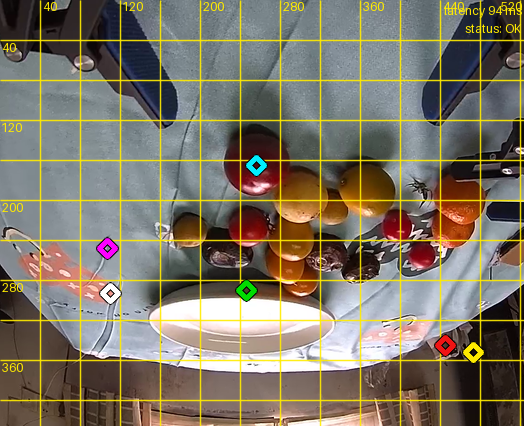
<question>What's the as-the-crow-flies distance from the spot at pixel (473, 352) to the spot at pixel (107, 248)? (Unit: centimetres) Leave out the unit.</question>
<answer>180.9</answer>
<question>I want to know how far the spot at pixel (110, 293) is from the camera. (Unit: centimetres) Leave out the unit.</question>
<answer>34.4</answer>
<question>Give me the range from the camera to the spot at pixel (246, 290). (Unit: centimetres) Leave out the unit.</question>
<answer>29.9</answer>
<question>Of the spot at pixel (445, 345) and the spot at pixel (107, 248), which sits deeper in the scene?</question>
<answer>spot at pixel (445, 345)</answer>
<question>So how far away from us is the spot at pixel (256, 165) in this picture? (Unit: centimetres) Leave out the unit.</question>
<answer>16.8</answer>
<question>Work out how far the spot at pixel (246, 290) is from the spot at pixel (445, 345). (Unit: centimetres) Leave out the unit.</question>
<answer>109.7</answer>
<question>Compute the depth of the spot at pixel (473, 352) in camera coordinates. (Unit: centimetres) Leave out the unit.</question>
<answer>121.0</answer>
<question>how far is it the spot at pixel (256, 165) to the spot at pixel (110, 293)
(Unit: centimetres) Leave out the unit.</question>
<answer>29.8</answer>
